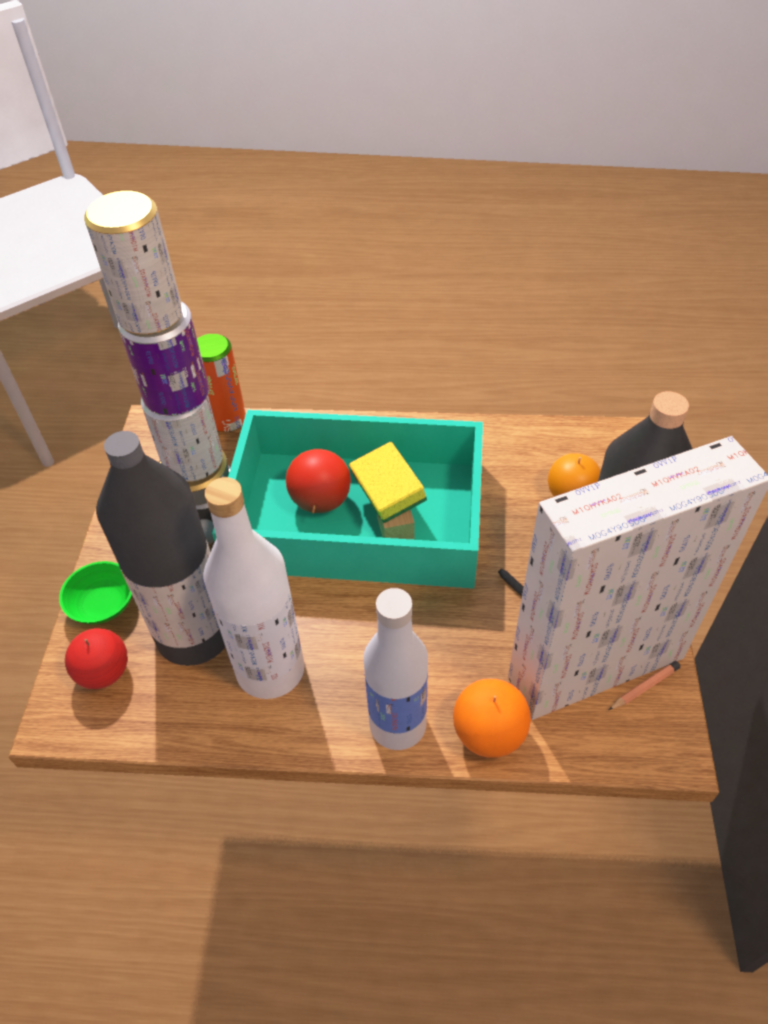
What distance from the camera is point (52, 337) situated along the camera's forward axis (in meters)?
2.45

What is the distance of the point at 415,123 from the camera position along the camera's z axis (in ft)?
9.59

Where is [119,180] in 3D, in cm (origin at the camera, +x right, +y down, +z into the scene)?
(-91.5, -114.7, 297.0)

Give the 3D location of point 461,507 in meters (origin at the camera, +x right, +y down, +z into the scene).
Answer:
(0.097, -0.006, 1.078)

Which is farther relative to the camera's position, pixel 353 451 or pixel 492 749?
pixel 353 451

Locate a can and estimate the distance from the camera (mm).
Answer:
(222, 382), 1104 mm

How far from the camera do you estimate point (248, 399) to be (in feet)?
7.43

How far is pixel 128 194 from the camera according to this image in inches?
31.38

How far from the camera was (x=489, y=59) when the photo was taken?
272.8cm

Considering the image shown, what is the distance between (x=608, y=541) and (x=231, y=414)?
2.056 feet

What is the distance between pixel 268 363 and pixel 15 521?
773 mm

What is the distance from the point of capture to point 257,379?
2314mm

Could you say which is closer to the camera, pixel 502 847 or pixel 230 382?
pixel 230 382

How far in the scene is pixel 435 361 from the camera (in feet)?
7.68

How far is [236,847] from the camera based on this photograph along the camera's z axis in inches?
60.56

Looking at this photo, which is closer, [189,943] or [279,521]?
[279,521]

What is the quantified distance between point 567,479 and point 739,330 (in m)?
1.62

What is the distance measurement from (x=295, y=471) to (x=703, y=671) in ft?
3.25
